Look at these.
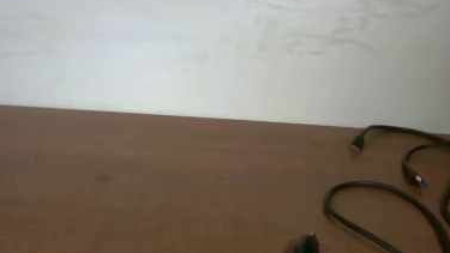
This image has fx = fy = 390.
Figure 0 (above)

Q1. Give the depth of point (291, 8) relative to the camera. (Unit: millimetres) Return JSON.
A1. {"value_mm": 563}

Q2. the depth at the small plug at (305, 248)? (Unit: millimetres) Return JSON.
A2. {"value_mm": 353}

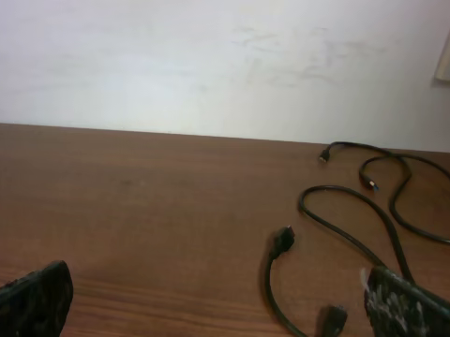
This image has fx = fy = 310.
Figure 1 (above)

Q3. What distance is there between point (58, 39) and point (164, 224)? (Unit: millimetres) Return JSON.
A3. {"value_mm": 439}

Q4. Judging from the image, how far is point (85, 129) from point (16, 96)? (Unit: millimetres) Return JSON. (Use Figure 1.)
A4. {"value_mm": 161}

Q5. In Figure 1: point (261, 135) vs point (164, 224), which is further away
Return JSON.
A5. {"value": "point (261, 135)"}

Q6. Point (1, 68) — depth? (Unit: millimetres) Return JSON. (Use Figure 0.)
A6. {"value_mm": 644}

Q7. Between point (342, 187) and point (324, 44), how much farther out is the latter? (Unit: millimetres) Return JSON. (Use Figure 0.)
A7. {"value_mm": 119}

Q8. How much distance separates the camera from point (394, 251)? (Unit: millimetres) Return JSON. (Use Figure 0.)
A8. {"value_mm": 358}

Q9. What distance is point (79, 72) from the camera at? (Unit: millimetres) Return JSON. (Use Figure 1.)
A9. {"value_mm": 596}

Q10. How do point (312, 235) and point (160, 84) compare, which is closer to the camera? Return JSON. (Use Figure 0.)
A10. {"value": "point (312, 235)"}

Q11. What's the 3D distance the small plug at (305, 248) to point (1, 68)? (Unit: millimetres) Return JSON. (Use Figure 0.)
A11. {"value_mm": 567}

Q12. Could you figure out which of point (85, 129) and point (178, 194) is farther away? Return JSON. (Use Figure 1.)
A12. {"value": "point (85, 129)"}

